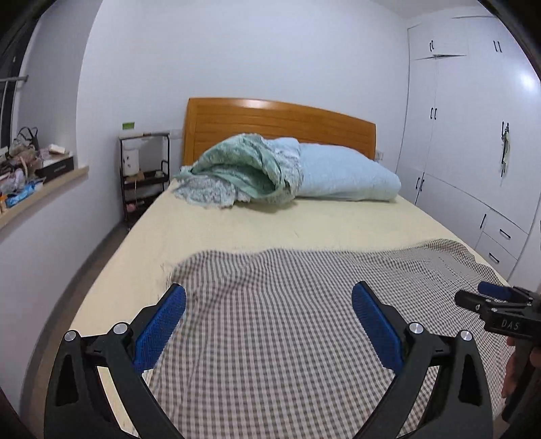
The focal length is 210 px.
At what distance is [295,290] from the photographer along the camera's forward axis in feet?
1.640

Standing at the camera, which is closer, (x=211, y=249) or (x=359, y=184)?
(x=211, y=249)

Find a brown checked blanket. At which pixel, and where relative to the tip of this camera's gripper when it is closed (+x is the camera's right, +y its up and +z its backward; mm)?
(287,320), offset (42, -159, -270)

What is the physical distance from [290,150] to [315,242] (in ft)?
1.648

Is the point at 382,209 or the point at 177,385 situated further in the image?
the point at 382,209

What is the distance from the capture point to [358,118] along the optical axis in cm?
163.7

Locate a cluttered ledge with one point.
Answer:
(33, 176)

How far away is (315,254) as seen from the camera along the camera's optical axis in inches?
25.84

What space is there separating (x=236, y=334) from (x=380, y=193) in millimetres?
1240

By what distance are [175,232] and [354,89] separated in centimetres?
196.5

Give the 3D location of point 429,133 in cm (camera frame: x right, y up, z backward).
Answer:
(159.1, 92.6, -142.8)

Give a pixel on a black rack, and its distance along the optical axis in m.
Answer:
(142, 176), 1.359 m

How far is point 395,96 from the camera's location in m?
1.592

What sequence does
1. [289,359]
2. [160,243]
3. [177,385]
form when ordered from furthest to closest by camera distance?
[160,243] > [289,359] > [177,385]

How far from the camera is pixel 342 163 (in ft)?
3.887

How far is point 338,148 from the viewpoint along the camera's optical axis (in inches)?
52.27

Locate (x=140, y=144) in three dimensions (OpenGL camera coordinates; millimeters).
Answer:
(-1015, 664, -1341)

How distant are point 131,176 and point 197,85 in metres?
0.893

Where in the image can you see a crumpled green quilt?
(243, 169)

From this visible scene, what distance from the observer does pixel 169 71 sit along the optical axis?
1.219 m

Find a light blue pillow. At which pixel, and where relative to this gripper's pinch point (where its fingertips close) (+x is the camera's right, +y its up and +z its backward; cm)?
(345, 176), offset (45.6, 33.6, -101.2)

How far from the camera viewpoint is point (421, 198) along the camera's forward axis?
163.5cm

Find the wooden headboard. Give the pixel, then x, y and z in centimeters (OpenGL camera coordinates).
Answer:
(277,118), at (8.1, 88.8, -153.5)
